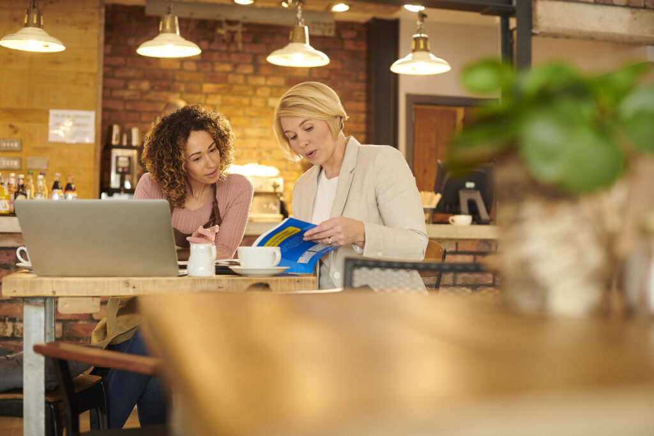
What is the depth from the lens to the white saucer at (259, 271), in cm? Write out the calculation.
Edge pixels: (229, 268), (288, 268)
Actual size parallel to the image plane ≈ 14.3 cm
Size in pixels = 288 - 229 = 59 px
Focal length ≈ 630 px
Distance from the camera = focal length * actual size / size in pixels = 630 * 14.3 / 59 = 152.7 cm
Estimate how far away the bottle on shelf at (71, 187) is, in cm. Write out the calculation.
Edge pixels: (70, 175), (70, 199)
Actual size parallel to the image plane ≈ 14.4 cm
Size in pixels = 199 - 175 = 24 px
Distance from the camera = focal length * actual size / size in pixels = 630 * 14.4 / 24 = 378.0 cm
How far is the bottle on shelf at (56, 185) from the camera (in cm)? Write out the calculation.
Edge pixels: (57, 173), (57, 199)
Actual size parallel to the image plane ≈ 15.9 cm
Size in pixels = 199 - 173 = 26 px
Distance from the camera = focal length * actual size / size in pixels = 630 * 15.9 / 26 = 385.3 cm
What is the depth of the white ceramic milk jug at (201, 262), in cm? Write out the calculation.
Edge pixels: (202, 243), (201, 276)
Actual size parallel to the image plane ≈ 7.9 cm
Size in pixels = sqrt((202 - 201)^2 + (276 - 243)^2) = 33 px
Distance from the camera = focal length * actual size / size in pixels = 630 * 7.9 / 33 = 150.8 cm
